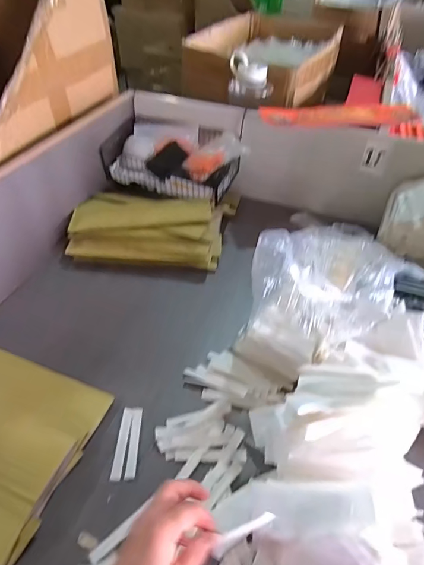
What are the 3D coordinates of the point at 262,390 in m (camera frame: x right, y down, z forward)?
(0.072, 0.156, 0.553)

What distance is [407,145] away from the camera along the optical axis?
746 mm

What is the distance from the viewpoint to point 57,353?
594 mm

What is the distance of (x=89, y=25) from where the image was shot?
2.515 feet

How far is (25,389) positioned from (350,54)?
1.345 metres

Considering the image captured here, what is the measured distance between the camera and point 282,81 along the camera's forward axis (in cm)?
88.7

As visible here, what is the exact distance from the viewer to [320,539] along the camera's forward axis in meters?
0.351

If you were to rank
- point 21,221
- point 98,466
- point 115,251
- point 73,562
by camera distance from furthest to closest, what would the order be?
1. point 115,251
2. point 21,221
3. point 98,466
4. point 73,562

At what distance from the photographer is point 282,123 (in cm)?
78.0

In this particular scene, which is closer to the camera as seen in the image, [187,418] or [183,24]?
[187,418]

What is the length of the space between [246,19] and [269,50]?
14.4 cm

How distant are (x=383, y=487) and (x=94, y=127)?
775 mm

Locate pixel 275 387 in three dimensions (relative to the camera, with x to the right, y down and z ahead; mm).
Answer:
(92, 153, 560)

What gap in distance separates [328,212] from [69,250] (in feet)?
1.850

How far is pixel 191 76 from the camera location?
1021mm

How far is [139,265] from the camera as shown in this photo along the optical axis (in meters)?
0.746

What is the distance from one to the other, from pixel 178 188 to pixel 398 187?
17.76 inches

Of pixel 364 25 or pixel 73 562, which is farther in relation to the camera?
pixel 364 25

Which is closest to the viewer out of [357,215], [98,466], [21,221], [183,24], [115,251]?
[98,466]

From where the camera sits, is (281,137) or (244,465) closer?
(244,465)

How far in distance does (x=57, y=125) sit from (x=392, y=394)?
29.77 inches

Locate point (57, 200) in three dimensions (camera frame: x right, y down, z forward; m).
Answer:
(-0.291, -0.155, 0.726)

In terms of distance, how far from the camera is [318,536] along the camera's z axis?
13.89 inches
